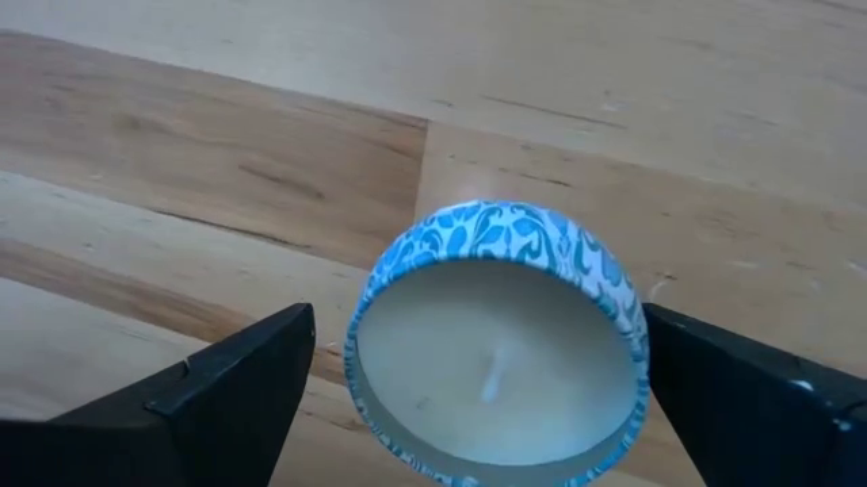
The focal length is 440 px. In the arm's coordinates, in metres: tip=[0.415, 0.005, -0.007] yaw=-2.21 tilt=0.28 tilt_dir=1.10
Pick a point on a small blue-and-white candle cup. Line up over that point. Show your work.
Small blue-and-white candle cup: pixel (519, 383)
Where the gripper would land: (484, 316)
Gap right in the picture ≈ 0.010 m
Gap up in the picture ≈ -0.021 m
Picture right, in the arm's axes = (cos(yaw), sin(yaw)) = (cos(-2.21), sin(-2.21)) = (-0.597, -0.803)
Picture up, in the arm's axes = (-sin(yaw), cos(yaw)) = (0.803, -0.597)
Move = gap right × picture right + gap up × picture up = 0.010 × (-0.597, -0.803) + (-0.021) × (0.803, -0.597) = (-0.023, 0.005) m
Goal = tip + move = (0.415, 0.005) + (-0.023, 0.005) = (0.392, 0.010) m
Length of the move = √((-0.023)² + 0.005²) = 0.024 m
Already lined up (within 0.02 m)? 0.024 ≥ 0.02, so no
